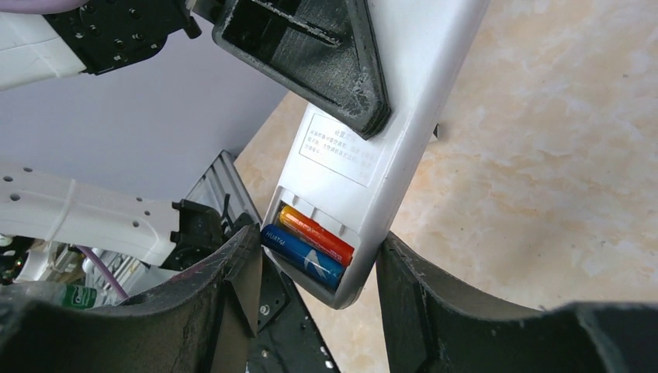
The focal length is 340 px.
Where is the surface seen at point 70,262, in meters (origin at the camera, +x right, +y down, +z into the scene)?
(-0.860, 0.244, 1.104)

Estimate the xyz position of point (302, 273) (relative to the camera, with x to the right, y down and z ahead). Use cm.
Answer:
(-1.1, 3.3, 13.3)

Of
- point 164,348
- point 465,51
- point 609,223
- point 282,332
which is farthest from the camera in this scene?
point 282,332

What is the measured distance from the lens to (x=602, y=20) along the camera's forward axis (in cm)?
32.8

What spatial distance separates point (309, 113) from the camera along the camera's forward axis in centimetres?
13.9

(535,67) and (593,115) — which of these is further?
(535,67)

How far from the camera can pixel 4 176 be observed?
302 mm

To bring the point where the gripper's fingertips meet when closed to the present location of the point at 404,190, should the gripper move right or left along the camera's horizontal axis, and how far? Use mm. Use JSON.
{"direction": "right", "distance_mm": 31}

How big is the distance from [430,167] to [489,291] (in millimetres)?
150

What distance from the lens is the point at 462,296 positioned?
0.253 ft

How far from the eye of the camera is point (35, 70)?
0.692ft

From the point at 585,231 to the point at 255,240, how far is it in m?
0.28

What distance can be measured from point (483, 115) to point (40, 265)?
140.2 centimetres

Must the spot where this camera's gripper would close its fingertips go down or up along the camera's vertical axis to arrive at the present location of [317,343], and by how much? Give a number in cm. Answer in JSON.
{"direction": "down", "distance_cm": 16.0}

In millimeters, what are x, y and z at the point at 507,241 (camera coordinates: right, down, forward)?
(164, 48, 307)

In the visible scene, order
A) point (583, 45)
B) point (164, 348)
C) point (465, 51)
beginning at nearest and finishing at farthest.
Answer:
point (164, 348) → point (465, 51) → point (583, 45)

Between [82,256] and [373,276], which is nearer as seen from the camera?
[373,276]

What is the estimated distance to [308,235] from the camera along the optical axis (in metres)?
0.13

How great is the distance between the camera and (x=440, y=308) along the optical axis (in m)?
0.07

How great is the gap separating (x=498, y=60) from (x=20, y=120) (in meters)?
0.71

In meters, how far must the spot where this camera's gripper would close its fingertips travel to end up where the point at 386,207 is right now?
0.04

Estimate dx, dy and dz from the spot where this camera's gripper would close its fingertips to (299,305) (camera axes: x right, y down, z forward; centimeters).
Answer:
(-3.5, 13.0, 28.2)

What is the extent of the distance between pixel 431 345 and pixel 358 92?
0.260 ft

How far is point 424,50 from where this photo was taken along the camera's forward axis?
11.0cm

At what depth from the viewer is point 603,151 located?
0.29 m

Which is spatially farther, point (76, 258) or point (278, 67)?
point (76, 258)

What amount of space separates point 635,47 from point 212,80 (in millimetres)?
607
